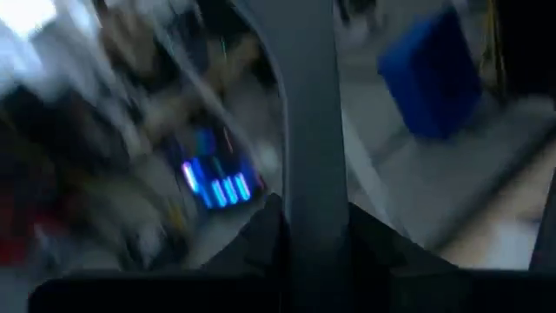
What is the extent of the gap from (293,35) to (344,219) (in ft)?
0.190

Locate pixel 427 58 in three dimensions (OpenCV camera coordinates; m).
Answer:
(0.717, -0.489, 1.352)

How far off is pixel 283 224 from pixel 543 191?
0.524 m

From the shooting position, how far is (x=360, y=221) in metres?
0.080

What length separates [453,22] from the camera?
139.9 centimetres

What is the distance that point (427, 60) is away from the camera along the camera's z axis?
1.353 m

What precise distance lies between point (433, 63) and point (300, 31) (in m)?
1.555

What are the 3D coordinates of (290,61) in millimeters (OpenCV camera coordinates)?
(3, -30, 86)

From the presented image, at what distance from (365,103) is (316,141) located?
7.981ft

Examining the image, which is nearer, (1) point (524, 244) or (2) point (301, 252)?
(2) point (301, 252)

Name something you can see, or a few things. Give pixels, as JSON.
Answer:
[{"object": "hanger", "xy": [309, 149]}]

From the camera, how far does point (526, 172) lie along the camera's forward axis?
452mm

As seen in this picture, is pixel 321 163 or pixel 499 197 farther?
pixel 499 197

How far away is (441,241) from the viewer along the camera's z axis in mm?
446

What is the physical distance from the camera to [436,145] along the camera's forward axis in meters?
1.616

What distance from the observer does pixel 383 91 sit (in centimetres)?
234.1

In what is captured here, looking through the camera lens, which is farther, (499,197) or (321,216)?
(499,197)

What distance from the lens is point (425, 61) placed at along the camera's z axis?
1348 mm
